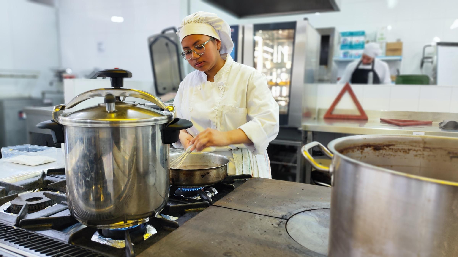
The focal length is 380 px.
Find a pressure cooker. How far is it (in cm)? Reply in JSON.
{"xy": [115, 153], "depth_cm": 86.1}
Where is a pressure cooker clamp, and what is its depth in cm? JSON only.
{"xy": [114, 94], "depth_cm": 92.6}
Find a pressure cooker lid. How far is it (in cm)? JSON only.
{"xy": [115, 116], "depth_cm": 86.3}
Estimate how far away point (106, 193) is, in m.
0.873
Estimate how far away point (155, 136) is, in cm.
92.2
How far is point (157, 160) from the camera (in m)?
0.937
